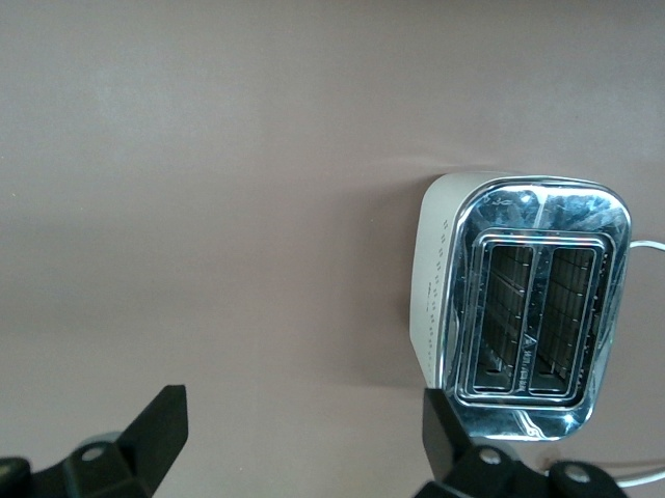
Work out how far the surface at (351, 291) is from the camera's viewpoint. approximately 0.536 m
I need to know if the surface at (631, 255) is closer than 0.8 m to the camera. yes
Tell me the distance between the camera and the surface at (535, 159). approximately 0.495 m
Let me know the depth of the surface at (197, 264). approximately 0.531 m
Judging from the image, how far is the surface at (197, 264) from the surface at (351, 291)? approximately 0.207 m
What distance is there between the surface at (631, 255) and the surface at (383, 355)? approximately 0.350 m
